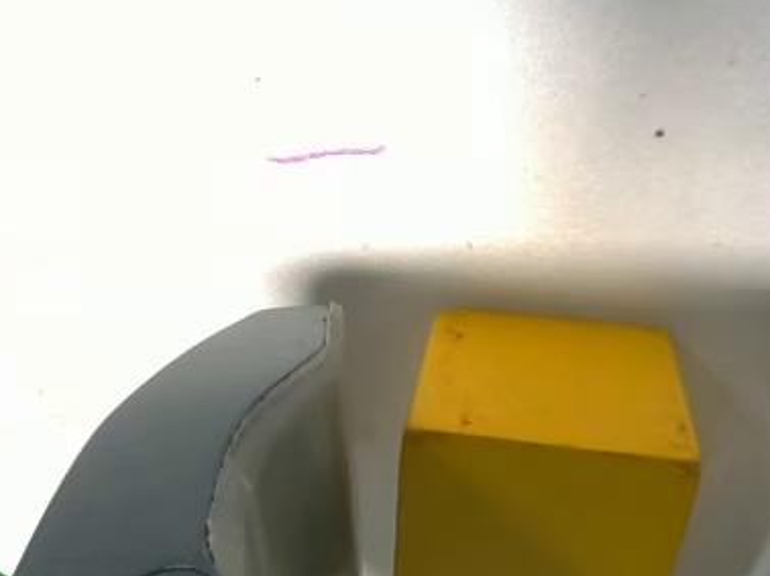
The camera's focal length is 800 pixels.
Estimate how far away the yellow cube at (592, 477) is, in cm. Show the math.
Real size: about 4.0 cm
Opposite edges: (399, 463), (698, 486)
Size in the image = sqrt((698 - 399)^2 + (486 - 463)^2) = 300 px
Depth = focal length * real size / size in the image = 800 * 4.0 / 300 = 10.7 cm
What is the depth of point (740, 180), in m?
0.122
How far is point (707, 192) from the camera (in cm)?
12.4
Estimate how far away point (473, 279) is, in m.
0.141
